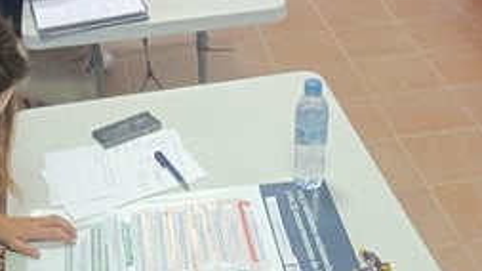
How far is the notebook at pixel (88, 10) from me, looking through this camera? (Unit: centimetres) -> 264.8 cm.
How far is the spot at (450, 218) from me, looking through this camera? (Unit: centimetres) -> 320.0 cm.
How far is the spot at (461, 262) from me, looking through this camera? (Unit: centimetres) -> 302.9 cm.
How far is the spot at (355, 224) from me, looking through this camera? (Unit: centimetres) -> 192.6 cm.
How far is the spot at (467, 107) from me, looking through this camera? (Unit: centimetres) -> 373.4 cm.
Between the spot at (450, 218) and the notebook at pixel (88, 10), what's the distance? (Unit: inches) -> 48.9 in.
